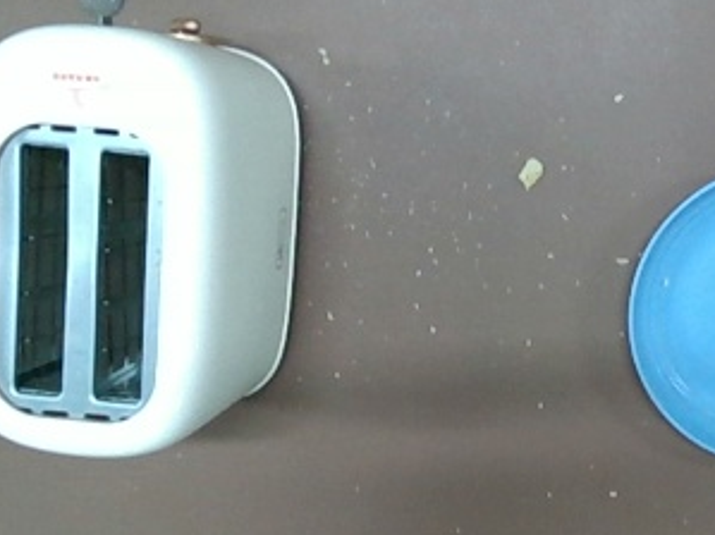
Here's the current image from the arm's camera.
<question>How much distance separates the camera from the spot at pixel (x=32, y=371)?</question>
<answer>21.0 in from the camera.</answer>
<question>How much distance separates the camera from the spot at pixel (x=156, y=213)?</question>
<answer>19.0 in from the camera.</answer>
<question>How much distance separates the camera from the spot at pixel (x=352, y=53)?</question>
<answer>24.2 in from the camera.</answer>
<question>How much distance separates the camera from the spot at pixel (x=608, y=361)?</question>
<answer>23.8 in from the camera.</answer>
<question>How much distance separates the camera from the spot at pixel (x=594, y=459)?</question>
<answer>24.3 in from the camera.</answer>
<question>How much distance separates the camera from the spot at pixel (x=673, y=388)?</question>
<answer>23.1 in from the camera.</answer>
